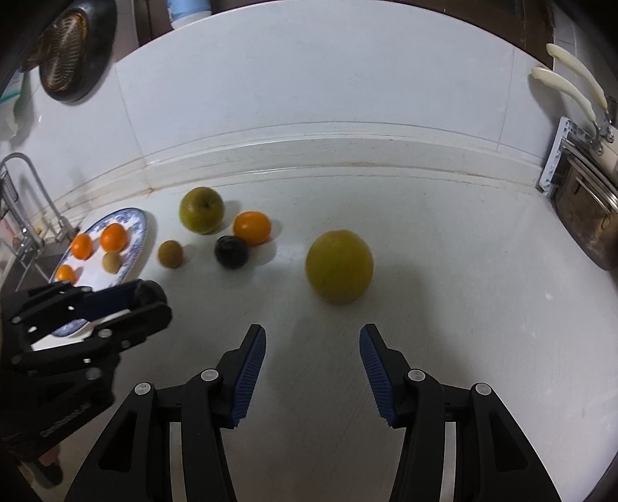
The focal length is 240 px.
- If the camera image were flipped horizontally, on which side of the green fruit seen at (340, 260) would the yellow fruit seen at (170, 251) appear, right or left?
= right
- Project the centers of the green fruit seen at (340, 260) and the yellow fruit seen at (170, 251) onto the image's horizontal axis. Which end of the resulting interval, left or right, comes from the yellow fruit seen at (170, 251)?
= left
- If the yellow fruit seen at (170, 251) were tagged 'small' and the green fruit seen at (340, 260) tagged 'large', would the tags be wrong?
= no
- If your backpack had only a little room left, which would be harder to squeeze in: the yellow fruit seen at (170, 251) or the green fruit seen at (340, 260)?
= the green fruit
